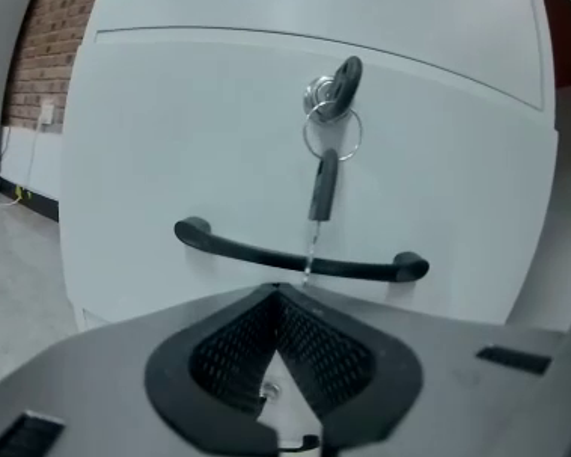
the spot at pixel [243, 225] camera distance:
11.0 centimetres.
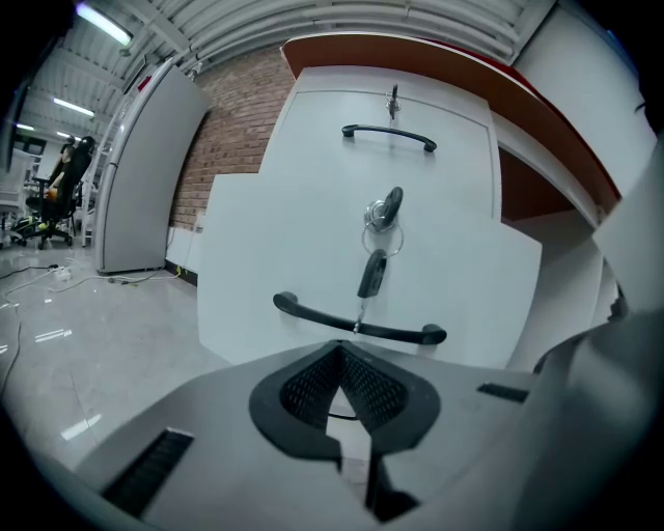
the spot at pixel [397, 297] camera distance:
16.6 centimetres.
